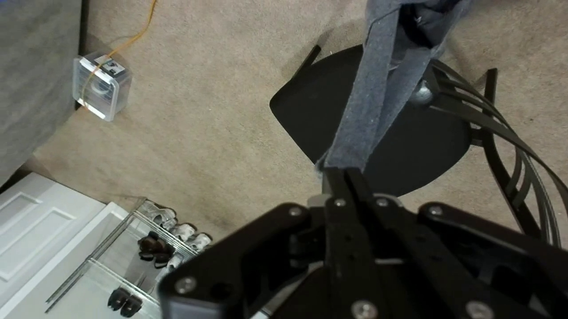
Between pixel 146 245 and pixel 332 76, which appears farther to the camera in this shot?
pixel 146 245

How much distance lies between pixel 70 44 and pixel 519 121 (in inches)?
73.28

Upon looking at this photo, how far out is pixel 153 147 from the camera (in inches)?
79.10

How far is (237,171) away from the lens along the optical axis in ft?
6.142

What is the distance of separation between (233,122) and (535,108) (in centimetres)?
124.0

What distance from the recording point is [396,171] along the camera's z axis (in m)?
0.901

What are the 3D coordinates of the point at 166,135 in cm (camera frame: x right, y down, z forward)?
(-70.0, -14.2, 190.0)

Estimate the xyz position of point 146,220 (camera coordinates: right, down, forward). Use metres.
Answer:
(-1.043, 0.454, 2.428)

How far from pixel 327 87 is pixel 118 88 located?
1286mm

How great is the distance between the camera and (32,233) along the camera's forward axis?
2.460m

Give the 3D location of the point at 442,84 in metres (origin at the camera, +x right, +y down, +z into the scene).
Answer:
(0.203, -0.098, 0.422)

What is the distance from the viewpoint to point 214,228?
7.745 feet

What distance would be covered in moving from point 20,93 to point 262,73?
0.964 meters

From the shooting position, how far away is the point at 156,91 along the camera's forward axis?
1698 millimetres

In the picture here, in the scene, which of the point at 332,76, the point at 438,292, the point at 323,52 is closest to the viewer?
the point at 438,292

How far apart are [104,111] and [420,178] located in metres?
1.634

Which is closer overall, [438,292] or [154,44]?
[438,292]

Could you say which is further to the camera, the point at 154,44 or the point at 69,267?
the point at 69,267

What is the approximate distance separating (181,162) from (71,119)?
0.827 m

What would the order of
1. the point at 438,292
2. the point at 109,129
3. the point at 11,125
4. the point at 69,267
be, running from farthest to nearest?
the point at 69,267
the point at 109,129
the point at 11,125
the point at 438,292

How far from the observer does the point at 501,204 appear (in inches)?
56.04

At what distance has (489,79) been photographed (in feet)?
3.452

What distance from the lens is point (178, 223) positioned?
2494 mm
